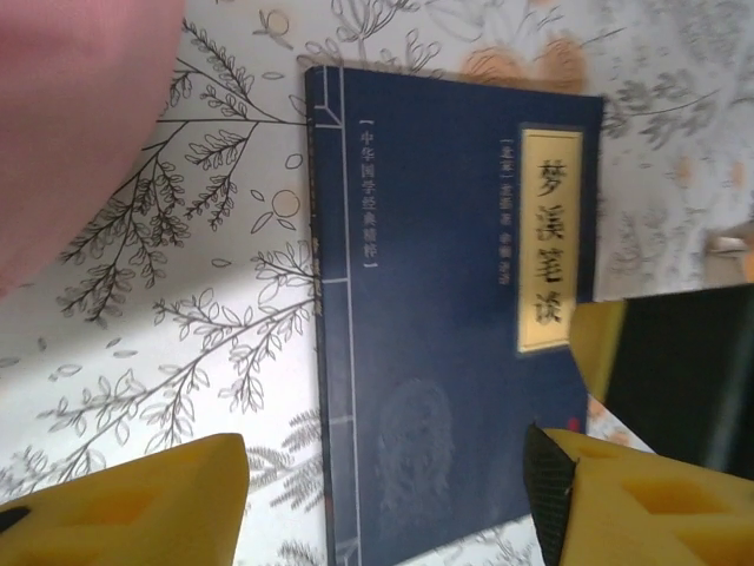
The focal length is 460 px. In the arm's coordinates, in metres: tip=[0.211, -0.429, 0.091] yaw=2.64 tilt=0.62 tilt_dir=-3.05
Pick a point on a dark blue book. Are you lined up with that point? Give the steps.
Dark blue book: at (448, 307)
Spot straight below the gripper: (281, 364)
Error right in the image ~ 0.063 m
Error up in the image ~ 0.015 m
Image right, in the arm's axes = (cos(yaw), sin(yaw)) = (cos(2.64), sin(2.64)) = (-0.877, 0.481)
Image up, in the arm's axes = (-sin(yaw), cos(yaw)) = (-0.481, -0.877)
Move = error right * image right + error up * image up = 0.063 * (-0.877, 0.481) + 0.015 * (-0.481, -0.877) = (-0.062, 0.017) m
Target = tip + move = (0.211, -0.429) + (-0.062, 0.017) = (0.149, -0.412) m
Distance to move = sqrt((-0.062)**2 + 0.017**2) = 0.064 m
Lined up (within 0.02 m)? 0.064 >= 0.02, so no
